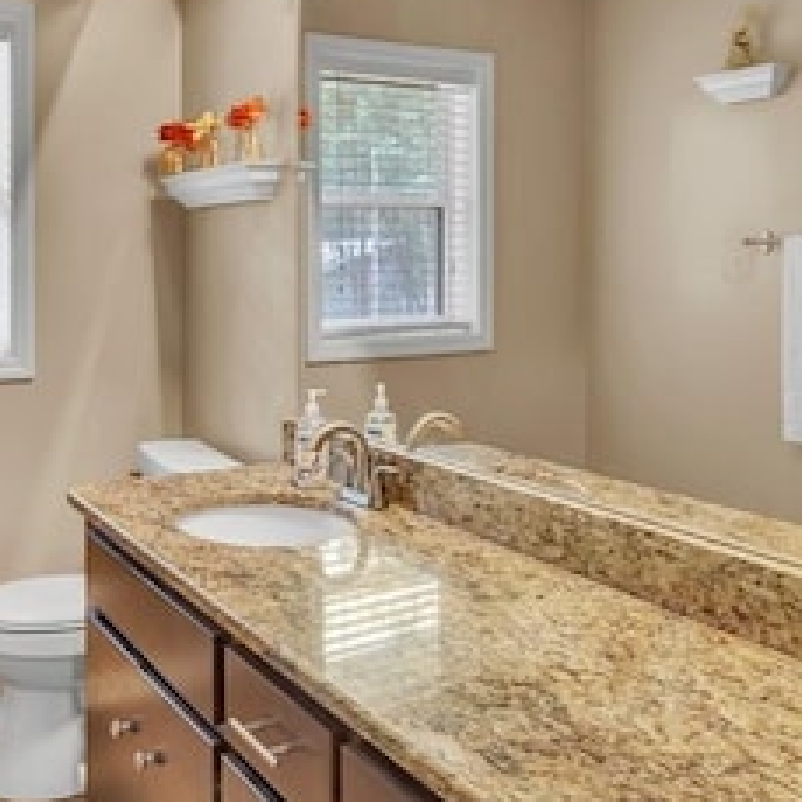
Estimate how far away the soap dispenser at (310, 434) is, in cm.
251.9
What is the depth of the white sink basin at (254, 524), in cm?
232.4
